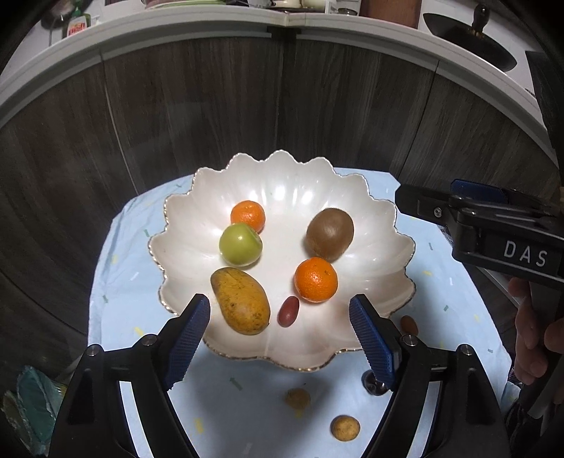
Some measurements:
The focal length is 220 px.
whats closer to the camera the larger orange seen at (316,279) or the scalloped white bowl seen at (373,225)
larger orange
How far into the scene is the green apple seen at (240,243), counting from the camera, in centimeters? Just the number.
22.0
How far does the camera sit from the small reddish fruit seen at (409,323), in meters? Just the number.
0.206
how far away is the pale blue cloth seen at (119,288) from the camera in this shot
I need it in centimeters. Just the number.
21.2
